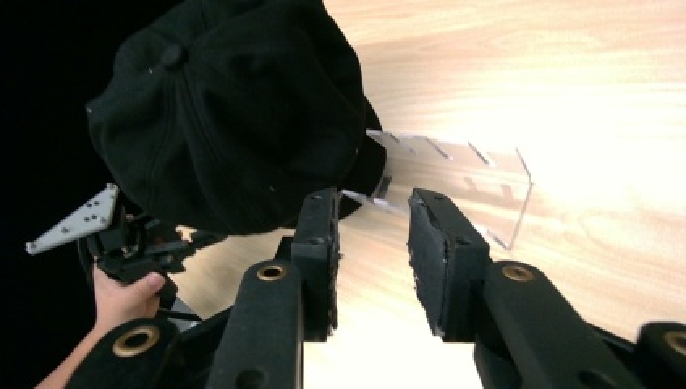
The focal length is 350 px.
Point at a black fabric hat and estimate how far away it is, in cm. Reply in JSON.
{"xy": [232, 112], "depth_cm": 22.5}
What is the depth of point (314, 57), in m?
0.24
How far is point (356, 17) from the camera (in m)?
0.52
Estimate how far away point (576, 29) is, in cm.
32.4
